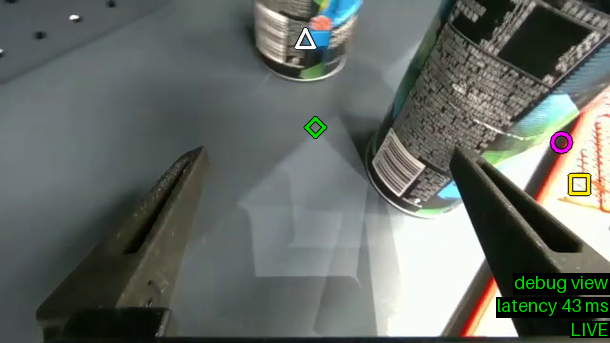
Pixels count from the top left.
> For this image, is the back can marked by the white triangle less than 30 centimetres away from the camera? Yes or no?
yes
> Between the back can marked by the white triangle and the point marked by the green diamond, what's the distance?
around 5.7 centimetres
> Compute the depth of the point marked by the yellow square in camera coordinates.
around 21.0 centimetres
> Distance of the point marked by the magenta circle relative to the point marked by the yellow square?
around 3.3 centimetres
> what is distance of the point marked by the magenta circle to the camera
around 22.4 centimetres
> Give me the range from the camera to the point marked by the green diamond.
around 21.0 centimetres
